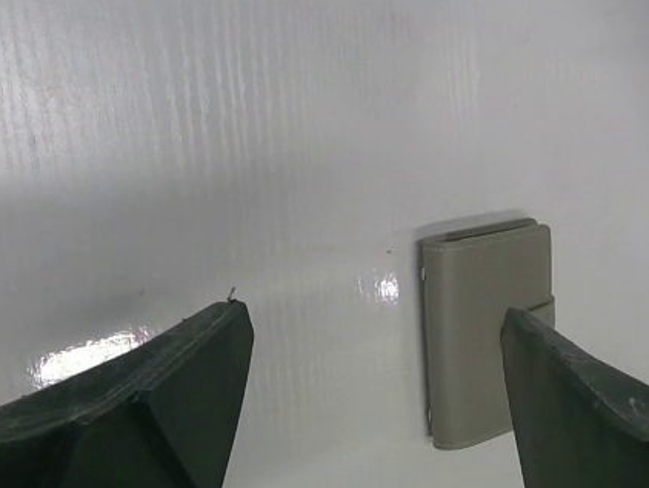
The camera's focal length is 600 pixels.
Input: Would you say pixel (475, 273) is behind pixel (56, 237), depth-wise, from the camera's view? True or false?
Output: true
Input: Would you say pixel (140, 374) is behind pixel (639, 154), depth-wise, from the camera's view? True or false?
Output: false
Input: Would you say pixel (360, 270) is behind pixel (9, 123), depth-wise, from the camera's view? True or false?
Output: true
Input: What's the z-distance of pixel (500, 417) from the camera? Roughly is fine.
Output: 30 centimetres
Input: Pixel (56, 237) from pixel (9, 123), distance? Roughly is fine.
Output: 4 centimetres
Input: distance from pixel (500, 417) to pixel (140, 374)? Roughly is fine.
Output: 24 centimetres
